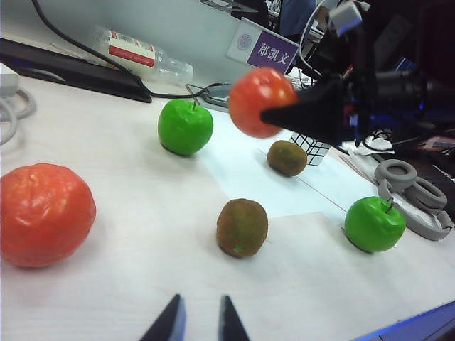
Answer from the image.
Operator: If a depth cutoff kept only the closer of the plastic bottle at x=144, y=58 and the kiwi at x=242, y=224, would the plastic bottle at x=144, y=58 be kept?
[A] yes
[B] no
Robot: B
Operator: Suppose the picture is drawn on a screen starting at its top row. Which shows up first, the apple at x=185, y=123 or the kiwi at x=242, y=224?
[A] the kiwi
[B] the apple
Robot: B
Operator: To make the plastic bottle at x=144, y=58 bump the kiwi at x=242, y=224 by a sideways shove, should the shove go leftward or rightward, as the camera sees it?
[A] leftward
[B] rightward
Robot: B
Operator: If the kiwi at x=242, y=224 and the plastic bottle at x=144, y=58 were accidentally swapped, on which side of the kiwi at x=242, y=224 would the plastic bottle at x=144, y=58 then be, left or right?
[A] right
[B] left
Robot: A
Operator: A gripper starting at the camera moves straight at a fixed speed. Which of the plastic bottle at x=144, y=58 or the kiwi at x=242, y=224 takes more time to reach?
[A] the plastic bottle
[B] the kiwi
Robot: A
